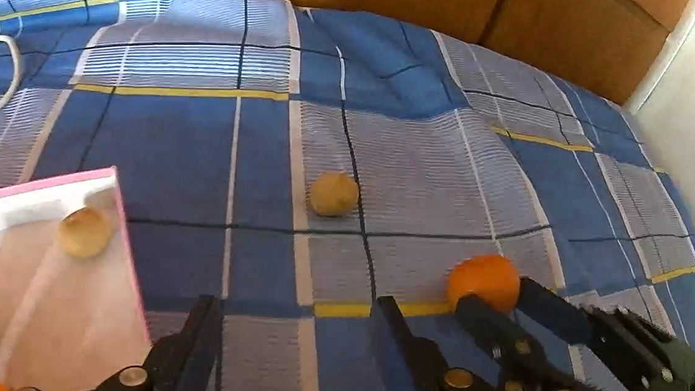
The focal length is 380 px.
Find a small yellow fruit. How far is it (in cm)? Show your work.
Pixel: (333, 193)
Opposite edges: (309, 193), (359, 193)
Size in the image = 359 - 309 = 50 px
Physical size ~ 2.8 cm
Depth = focal length * physical size / size in the image = 380 * 2.8 / 50 = 21.3 cm
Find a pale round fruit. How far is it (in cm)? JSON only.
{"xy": [83, 232], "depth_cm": 15.9}
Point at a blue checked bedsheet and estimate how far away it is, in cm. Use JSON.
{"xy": [220, 102], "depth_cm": 25.3}
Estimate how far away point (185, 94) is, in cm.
25.4
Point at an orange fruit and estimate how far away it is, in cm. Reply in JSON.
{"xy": [490, 276], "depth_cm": 17.2}
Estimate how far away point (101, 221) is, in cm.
16.6
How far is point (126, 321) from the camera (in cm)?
15.6
